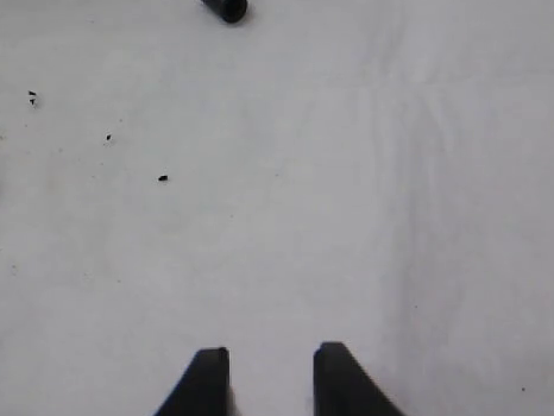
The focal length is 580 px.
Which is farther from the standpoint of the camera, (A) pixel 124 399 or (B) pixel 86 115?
(B) pixel 86 115

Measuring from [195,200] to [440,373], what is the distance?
0.374ft

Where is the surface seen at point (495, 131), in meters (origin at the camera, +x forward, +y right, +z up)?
(0.245, 0.090, 0.032)

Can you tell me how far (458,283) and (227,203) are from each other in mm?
93

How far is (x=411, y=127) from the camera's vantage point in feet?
0.819

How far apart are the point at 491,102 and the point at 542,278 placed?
8.4cm

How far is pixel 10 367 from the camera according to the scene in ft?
0.672

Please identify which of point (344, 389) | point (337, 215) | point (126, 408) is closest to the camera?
point (344, 389)

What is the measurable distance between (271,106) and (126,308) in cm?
11.1

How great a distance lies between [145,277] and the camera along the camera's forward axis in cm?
22.0

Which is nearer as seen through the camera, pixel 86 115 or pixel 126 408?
pixel 126 408

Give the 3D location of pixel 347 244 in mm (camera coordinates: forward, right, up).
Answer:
(220, 27, -14)

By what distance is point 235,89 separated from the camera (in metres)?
0.273

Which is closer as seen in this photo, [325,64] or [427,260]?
[427,260]

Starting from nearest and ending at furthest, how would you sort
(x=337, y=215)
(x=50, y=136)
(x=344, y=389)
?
(x=344, y=389) → (x=337, y=215) → (x=50, y=136)

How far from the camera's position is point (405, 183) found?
0.767 ft

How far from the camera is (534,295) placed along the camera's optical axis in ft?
0.665

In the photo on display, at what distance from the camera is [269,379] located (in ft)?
0.637

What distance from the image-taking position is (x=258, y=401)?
19.0 centimetres

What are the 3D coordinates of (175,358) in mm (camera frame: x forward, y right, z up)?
(201, -35, -52)

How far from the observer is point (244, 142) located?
0.254 m

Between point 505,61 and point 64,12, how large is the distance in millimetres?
230
